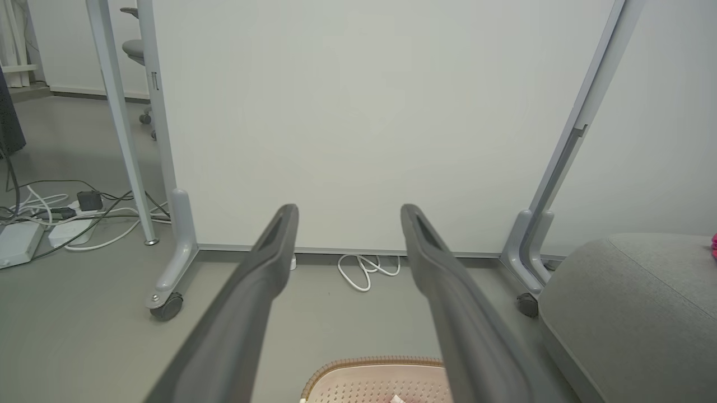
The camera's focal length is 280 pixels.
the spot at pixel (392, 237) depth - 0.808 m
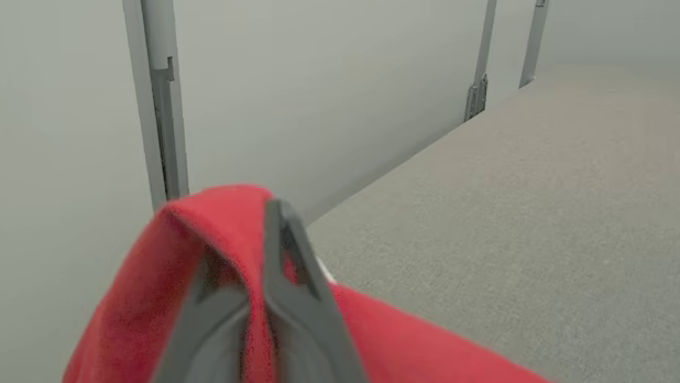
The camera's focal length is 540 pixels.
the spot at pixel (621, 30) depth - 1.287 m
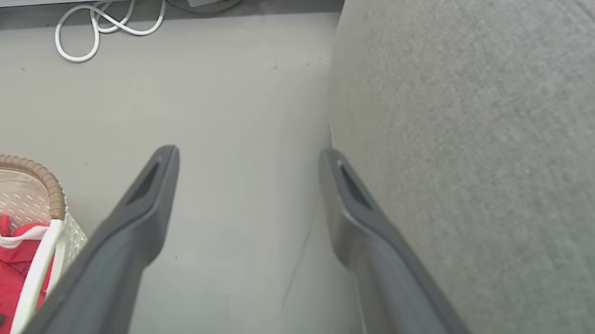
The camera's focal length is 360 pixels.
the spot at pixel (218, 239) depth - 0.420 m
